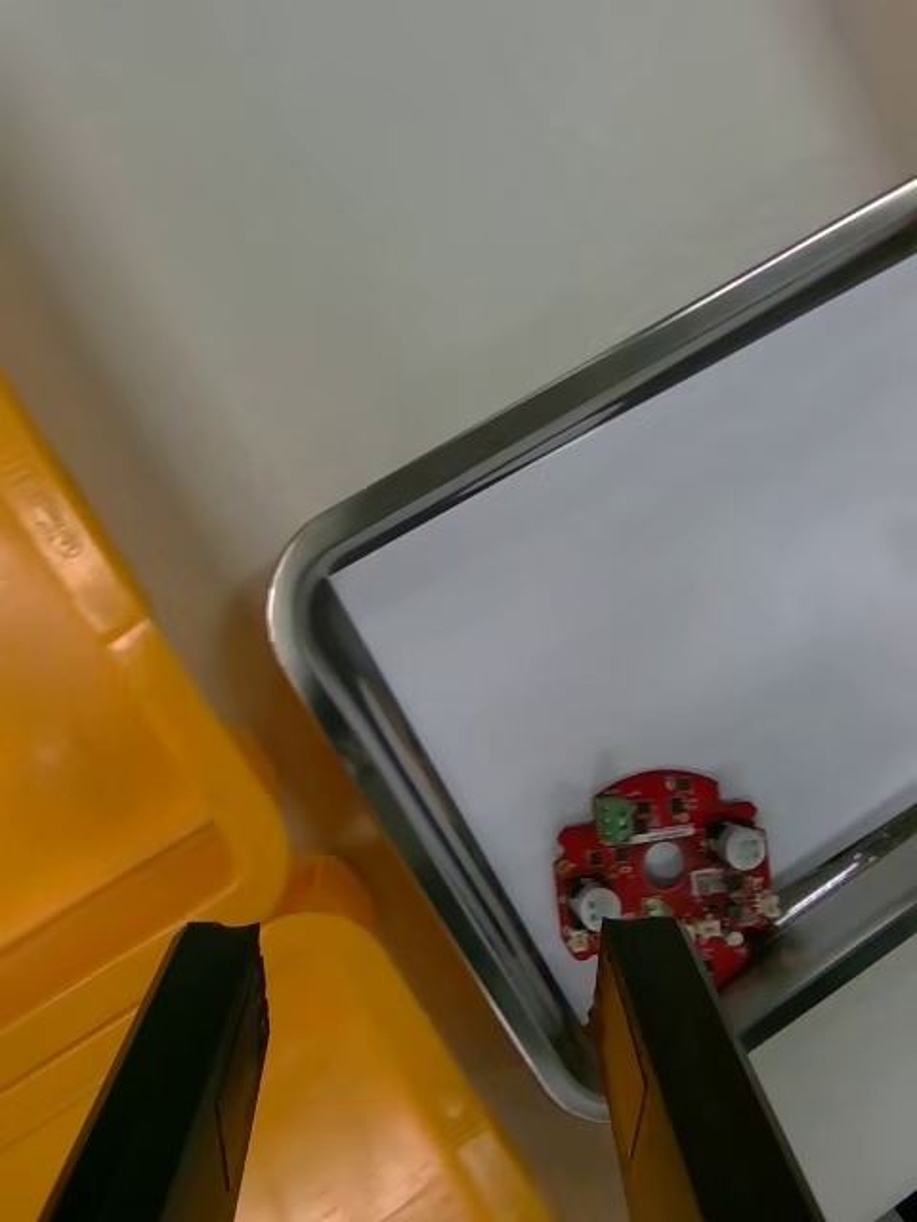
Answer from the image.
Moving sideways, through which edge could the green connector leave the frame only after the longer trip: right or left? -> left
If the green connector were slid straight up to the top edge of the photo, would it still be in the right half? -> yes
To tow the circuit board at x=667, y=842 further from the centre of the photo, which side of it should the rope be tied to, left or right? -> right
